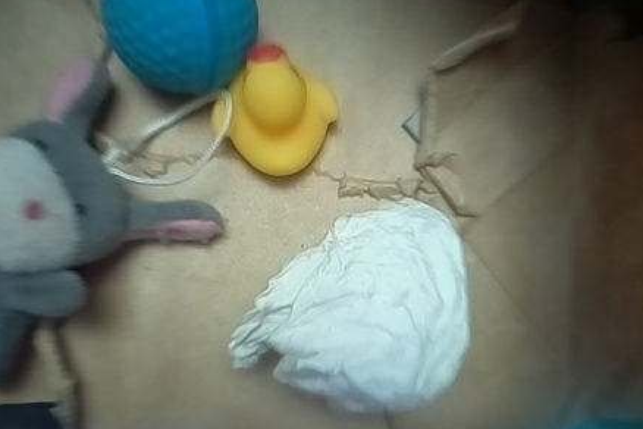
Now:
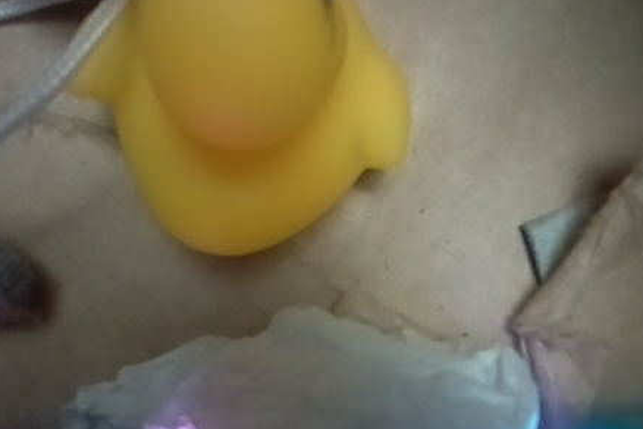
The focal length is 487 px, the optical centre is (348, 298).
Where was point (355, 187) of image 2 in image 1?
[328, 133]
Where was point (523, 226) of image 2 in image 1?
[403, 124]
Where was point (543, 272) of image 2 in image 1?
[418, 138]
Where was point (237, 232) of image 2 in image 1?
[292, 161]
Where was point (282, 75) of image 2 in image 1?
[291, 99]
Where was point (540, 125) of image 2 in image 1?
[391, 81]
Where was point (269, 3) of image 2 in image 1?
[280, 80]
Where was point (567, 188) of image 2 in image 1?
[414, 102]
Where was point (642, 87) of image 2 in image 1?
[429, 46]
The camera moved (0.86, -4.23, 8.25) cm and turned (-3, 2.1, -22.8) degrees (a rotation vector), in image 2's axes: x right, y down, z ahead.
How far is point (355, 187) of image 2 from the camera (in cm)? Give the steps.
Match in image 1: (328, 133)
Lens distortion: small
With the camera's turn undone = (328, 133) rotated by (3, -2.1, 22.8) degrees = (382, 106)
Parallax in y = 106 - 187 = -81 px
Pixels from centre = 106 - 298 = -192 px
Depth = (focal length * move down - pixels from centre * move ahead) / parallax = (487 * (-4.23) - (-192) * 8.25) / (-81) = (-2060.01 - (-1584)) / (-81) = -476.01 / (-81) = 5.9 cm
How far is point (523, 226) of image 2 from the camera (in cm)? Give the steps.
Match in image 1: (403, 124)
Lens distortion: small
With the camera's turn undone = (403, 124) rotated by (3, -2.1, 22.8) degrees = (455, 129)
Parallax in y = 129 - 226 = -97 px
Pixels from centre = 129 - 298 = -169 px
Depth = (focal length * move down - pixels from centre * move ahead) / parallax = (487 * (-4.23) - (-169) * 8.25) / (-97) = (-2060.01 - (-1394.25)) / (-97) = -665.76 / (-97) = 6.9 cm
